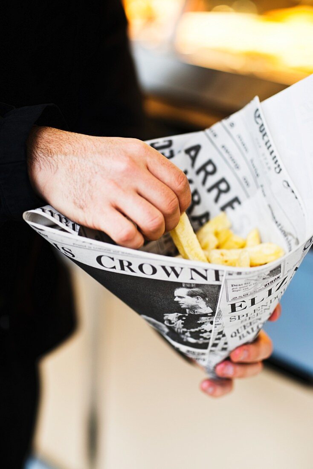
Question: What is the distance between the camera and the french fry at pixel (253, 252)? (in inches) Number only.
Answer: 19.1

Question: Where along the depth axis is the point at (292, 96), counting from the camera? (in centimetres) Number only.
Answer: 47.0

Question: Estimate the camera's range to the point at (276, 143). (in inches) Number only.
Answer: 19.1

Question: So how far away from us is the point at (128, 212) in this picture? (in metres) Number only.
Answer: 0.407

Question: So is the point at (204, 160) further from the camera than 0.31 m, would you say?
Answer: Yes.

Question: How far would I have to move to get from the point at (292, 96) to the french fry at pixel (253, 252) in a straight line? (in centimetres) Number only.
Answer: 12.2

